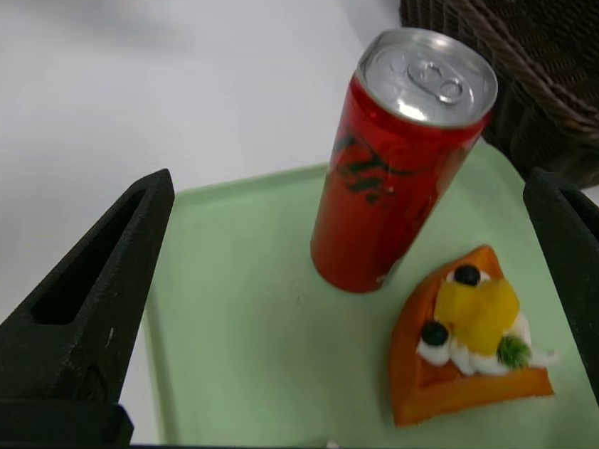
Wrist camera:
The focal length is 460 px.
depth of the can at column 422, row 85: 0.172 meters
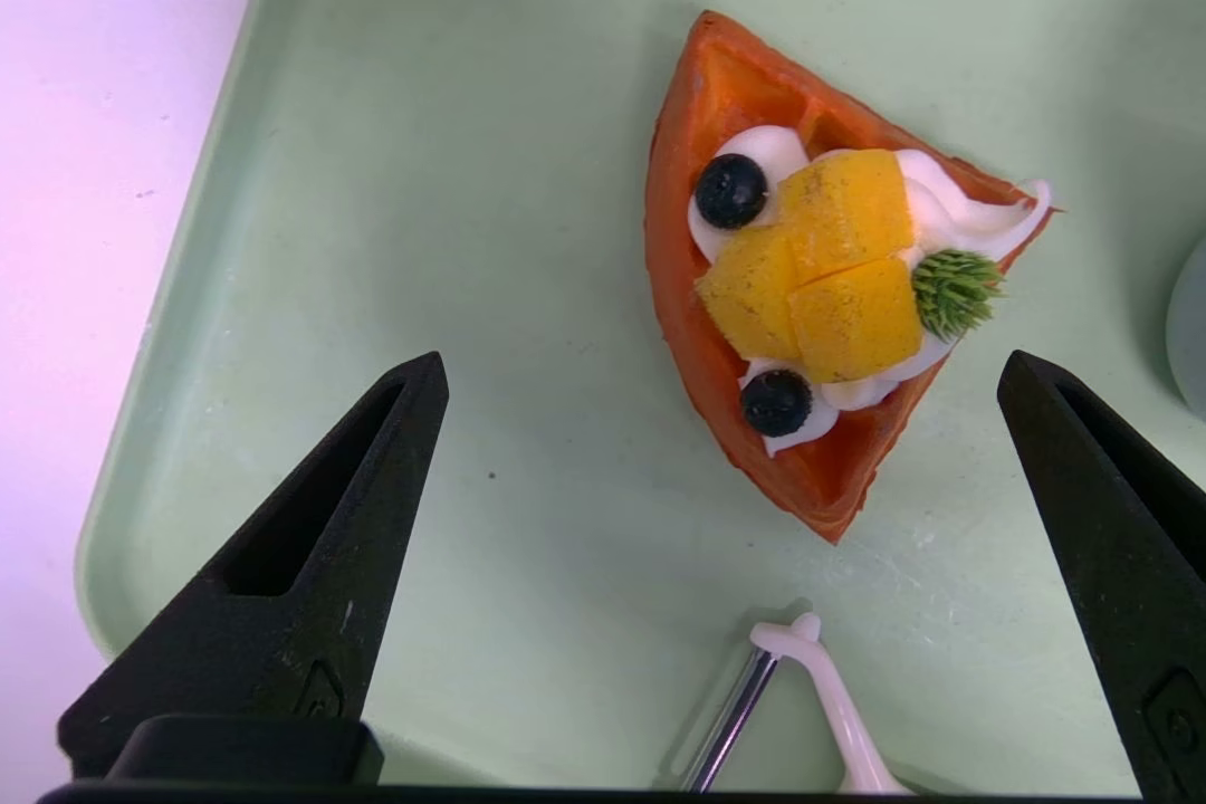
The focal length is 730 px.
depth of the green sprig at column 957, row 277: 0.122 meters
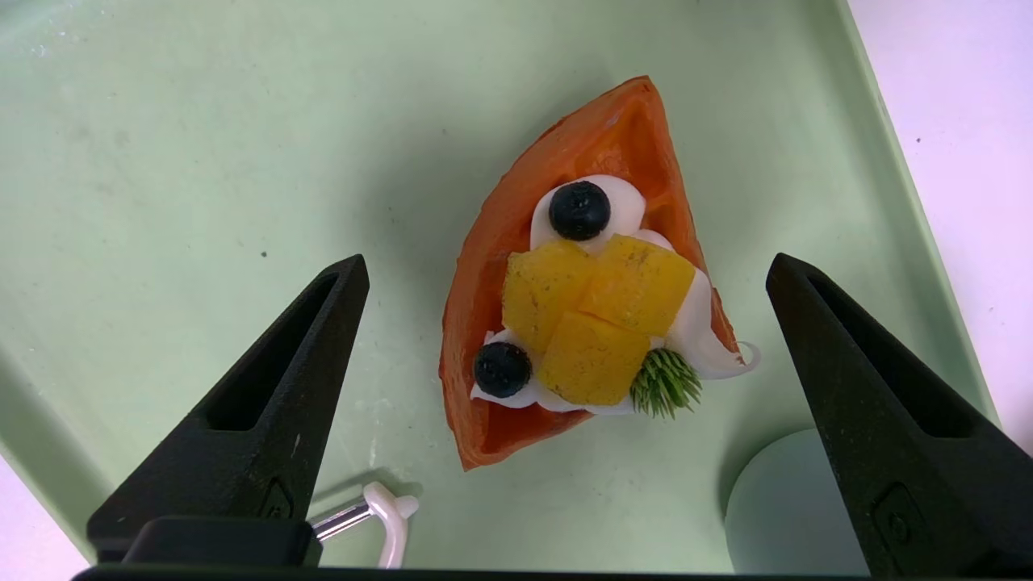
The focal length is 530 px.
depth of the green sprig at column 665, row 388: 0.114 meters
